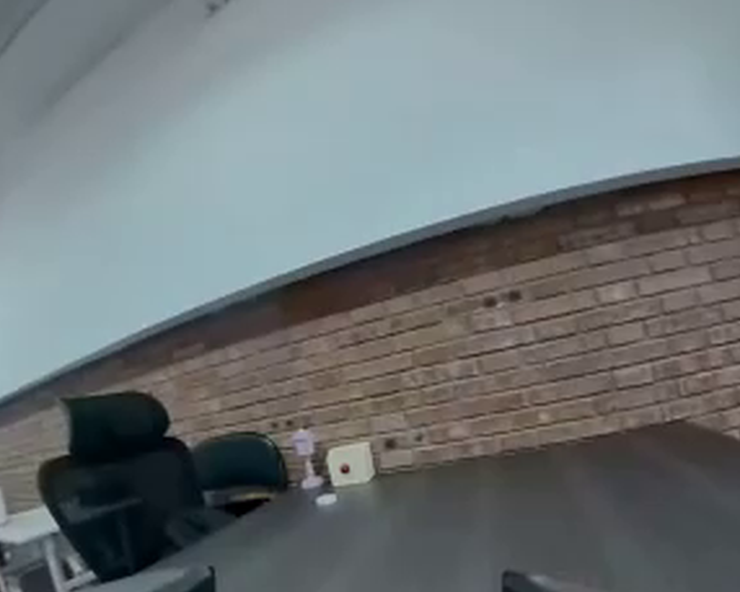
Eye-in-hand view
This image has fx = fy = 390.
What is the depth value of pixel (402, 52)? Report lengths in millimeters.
1235
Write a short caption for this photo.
Dark desk and office chairs by a brick wall
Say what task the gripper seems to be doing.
Unclear; the open gripper isn't holding anything visible
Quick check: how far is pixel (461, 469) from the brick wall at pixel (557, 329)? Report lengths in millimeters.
482
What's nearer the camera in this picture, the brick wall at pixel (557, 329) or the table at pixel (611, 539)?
table
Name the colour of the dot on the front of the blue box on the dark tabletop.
The box is cream, not blue; its dot is red
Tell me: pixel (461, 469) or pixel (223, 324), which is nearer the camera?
pixel (461, 469)
